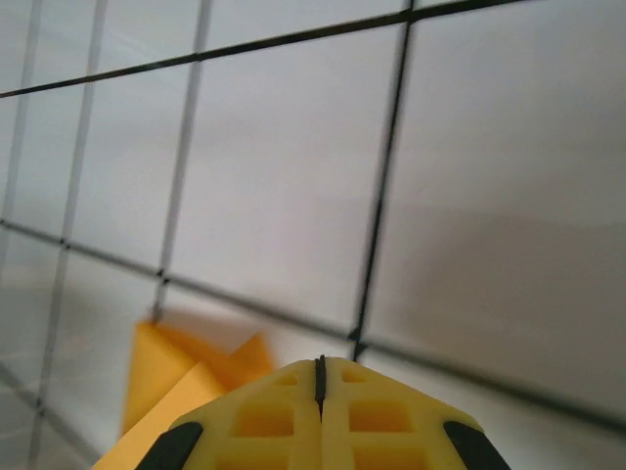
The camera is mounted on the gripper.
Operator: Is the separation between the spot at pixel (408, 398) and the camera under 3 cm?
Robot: nope
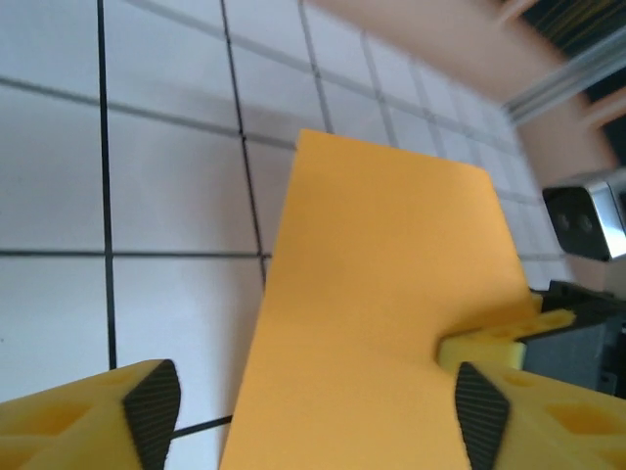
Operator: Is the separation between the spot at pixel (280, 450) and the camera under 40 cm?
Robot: yep
